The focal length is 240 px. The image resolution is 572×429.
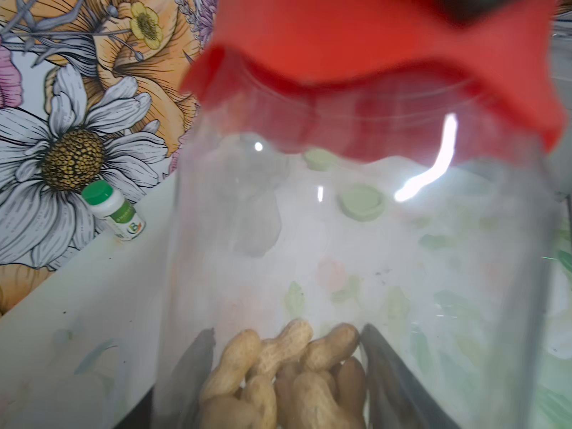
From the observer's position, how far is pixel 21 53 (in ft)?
1.049

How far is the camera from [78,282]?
405 mm

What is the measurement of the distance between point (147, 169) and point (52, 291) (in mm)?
255

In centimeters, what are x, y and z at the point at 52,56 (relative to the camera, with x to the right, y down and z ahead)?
(-33.6, -21.3, 34.4)

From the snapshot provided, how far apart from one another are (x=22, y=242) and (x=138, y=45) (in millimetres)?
362

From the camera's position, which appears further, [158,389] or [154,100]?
[154,100]

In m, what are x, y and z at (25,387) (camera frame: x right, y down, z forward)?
(-0.334, 0.208, 0.319)

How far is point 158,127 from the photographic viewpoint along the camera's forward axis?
0.510 m

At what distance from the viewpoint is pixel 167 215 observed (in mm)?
478

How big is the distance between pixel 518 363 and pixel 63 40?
713mm

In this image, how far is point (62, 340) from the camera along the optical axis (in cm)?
35.1

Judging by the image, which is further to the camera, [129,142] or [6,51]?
[129,142]

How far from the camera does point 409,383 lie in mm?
69

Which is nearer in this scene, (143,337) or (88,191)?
(143,337)

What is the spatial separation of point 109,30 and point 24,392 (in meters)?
0.498

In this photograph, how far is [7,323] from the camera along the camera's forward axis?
1.229ft

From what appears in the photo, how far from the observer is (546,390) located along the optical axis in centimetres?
25.7

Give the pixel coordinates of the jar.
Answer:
(324, 241)
